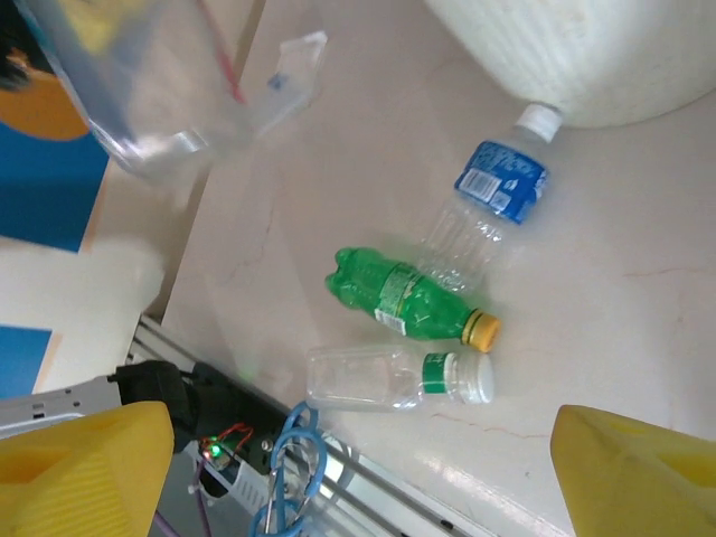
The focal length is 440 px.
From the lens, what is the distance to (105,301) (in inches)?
28.19

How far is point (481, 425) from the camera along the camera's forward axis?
357 millimetres

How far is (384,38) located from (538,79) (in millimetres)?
291

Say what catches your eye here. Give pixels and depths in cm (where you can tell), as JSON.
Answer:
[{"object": "clear blue-labelled bottle", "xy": [501, 180]}, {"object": "clear plastic wrapper", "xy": [286, 73]}, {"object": "translucent round bin", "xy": [583, 56], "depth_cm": 26.2}, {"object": "yellow cap", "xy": [481, 331], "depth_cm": 33.9}]

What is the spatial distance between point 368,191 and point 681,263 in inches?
11.73

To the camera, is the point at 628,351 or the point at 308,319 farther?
the point at 308,319

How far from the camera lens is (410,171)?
0.463 meters

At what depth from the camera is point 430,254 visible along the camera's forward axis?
420 mm

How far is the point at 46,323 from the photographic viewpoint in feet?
2.158

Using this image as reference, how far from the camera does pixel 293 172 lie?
1.921 ft

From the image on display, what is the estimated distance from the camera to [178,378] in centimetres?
47.4

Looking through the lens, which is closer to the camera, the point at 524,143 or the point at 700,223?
the point at 700,223

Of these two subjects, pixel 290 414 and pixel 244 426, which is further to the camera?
pixel 244 426

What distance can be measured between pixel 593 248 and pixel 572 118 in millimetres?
104

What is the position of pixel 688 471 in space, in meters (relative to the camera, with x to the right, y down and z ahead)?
(0.054, 0.033, 0.071)

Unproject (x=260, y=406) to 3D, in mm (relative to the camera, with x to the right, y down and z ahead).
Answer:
(-112, 162, 514)

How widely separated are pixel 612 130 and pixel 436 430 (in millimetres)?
285

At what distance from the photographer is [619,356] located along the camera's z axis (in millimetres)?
308
